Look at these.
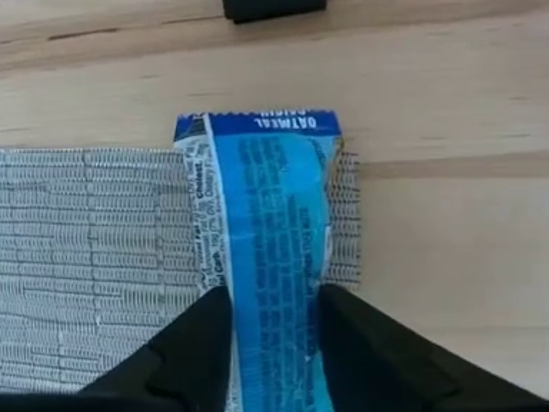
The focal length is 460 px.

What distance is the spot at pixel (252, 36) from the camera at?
Somewhere near 4.8 inches.
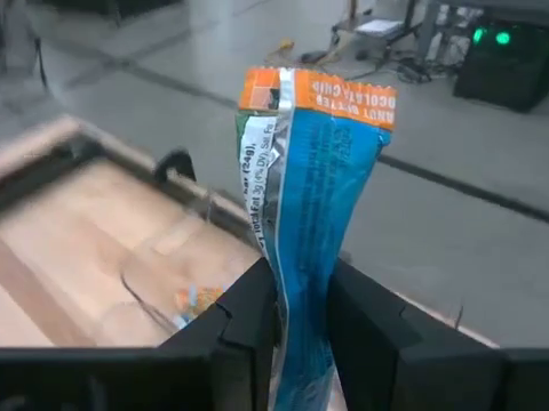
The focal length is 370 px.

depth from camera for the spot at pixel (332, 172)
About 3.5 inches.
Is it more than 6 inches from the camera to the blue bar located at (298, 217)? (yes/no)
No
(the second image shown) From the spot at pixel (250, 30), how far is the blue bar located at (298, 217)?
Close to 147.3 inches.
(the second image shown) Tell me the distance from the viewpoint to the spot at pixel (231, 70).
Its depth is about 111.1 inches.
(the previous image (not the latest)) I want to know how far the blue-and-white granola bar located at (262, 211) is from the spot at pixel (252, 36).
My estimate is 2.0 inches.
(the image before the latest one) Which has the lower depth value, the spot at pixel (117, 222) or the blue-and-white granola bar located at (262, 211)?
Looks like the blue-and-white granola bar located at (262, 211).
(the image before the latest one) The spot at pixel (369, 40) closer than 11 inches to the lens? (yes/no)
Yes
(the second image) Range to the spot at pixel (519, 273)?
56.9 inches from the camera.
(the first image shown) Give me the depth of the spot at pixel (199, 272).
About 4.9 inches from the camera.
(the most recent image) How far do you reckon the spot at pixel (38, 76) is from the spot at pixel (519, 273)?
I get 132.0 inches.
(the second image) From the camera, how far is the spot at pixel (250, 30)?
Roughly 135.8 inches from the viewpoint.
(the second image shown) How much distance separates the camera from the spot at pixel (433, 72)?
The camera is 101.7 inches from the spot at pixel (433, 72).
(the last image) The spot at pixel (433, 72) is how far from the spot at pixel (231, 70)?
It comes to 56.6 inches.
